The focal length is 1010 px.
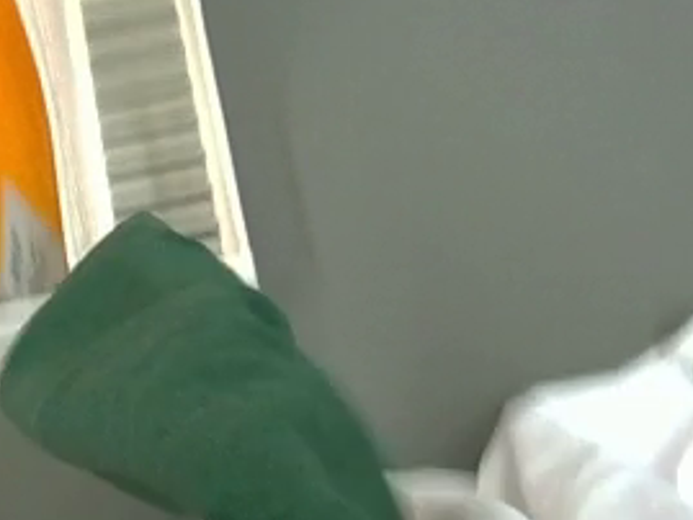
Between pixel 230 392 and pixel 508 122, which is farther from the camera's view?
pixel 508 122

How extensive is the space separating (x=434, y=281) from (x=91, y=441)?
1.407 feet

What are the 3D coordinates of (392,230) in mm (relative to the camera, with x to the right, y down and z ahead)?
(25, -15, 573)

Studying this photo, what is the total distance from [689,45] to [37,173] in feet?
1.25

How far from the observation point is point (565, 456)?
0.48 m

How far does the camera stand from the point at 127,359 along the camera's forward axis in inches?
5.66

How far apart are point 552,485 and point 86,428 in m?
0.36

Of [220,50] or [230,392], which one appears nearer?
[230,392]

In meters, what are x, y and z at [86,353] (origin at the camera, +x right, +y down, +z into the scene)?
(-0.040, 0.014, 0.150)

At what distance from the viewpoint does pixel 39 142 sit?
52.3 centimetres

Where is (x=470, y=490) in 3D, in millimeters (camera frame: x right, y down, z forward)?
(61, 114, 496)

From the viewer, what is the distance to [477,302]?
55.3cm

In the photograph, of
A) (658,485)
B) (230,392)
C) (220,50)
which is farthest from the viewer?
(220,50)

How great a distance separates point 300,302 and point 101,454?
417 mm

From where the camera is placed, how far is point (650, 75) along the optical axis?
2.023ft

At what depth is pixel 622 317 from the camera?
550mm

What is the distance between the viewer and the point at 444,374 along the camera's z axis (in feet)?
1.75

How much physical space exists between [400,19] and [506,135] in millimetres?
101

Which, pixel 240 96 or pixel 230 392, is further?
pixel 240 96

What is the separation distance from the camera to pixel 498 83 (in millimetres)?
615

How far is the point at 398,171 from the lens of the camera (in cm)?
58.9

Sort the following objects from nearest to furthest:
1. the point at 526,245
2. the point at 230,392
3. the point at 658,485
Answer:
the point at 230,392
the point at 658,485
the point at 526,245

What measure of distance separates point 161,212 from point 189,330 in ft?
1.43
